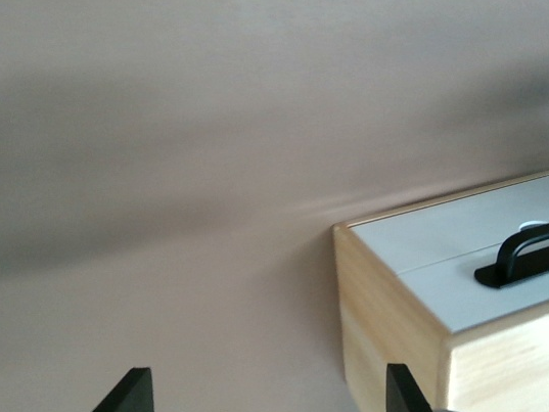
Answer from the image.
Guess how far the surface at (7, 163) is from the lens.
(A) 324 mm (B) 182 mm

A

Guess how far the surface at (435, 261) is from the lens.
(A) 333 mm (B) 725 mm (C) 153 mm

A

Guess how far the surface at (188, 5) is from the lens.
(A) 318 mm (B) 185 mm

A

Guess how far the surface at (1, 193) is from the lens.
(A) 164 mm (B) 330 mm (C) 81 mm (D) 666 mm

B

Guess how far the surface at (282, 199) is from the lens.
(A) 83 mm (B) 181 mm (C) 862 mm (D) 395 mm

D

Guess how far the surface at (199, 109) is from the lens.
(A) 592 mm (B) 346 mm

B

